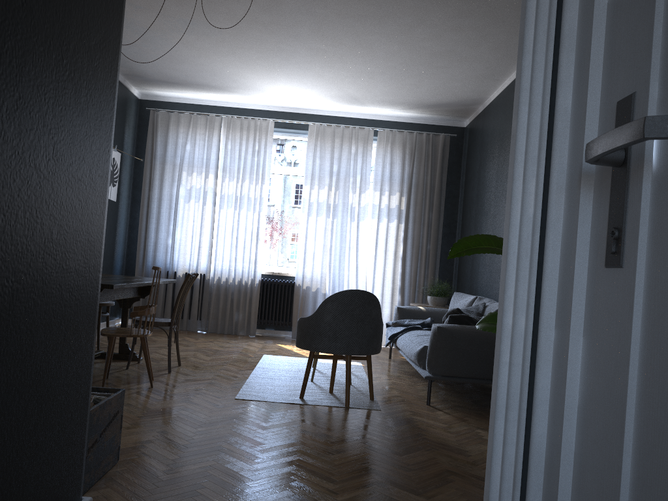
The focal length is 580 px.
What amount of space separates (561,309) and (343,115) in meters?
7.08

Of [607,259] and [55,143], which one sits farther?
[55,143]

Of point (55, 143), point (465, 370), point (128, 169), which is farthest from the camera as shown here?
point (128, 169)

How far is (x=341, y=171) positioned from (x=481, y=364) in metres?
3.90

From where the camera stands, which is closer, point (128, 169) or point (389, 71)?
point (389, 71)

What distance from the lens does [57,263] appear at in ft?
5.44

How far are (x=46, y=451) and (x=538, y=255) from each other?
152 centimetres

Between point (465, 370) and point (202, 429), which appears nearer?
point (202, 429)

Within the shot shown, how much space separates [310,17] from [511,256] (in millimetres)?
4443

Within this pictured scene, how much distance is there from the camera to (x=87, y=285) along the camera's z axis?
1.89m

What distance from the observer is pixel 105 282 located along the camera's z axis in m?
3.89

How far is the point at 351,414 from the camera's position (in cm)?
377

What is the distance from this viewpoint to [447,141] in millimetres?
7457

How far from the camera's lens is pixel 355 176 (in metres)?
7.38

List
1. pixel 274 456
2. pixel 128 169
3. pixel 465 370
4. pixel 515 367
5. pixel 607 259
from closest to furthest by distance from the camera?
pixel 607 259, pixel 515 367, pixel 274 456, pixel 465 370, pixel 128 169

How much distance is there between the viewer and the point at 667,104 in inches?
25.0

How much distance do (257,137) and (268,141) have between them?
0.15 metres

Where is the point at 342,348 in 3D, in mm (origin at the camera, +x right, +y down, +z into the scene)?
(60, 603, 3954)

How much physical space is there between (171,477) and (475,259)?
485 cm

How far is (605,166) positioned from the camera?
2.32 feet

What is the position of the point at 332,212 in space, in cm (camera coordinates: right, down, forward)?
(-2, -60, 737)

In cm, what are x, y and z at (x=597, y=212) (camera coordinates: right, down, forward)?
(35, -6, 76)

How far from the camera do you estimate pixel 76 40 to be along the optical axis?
166cm
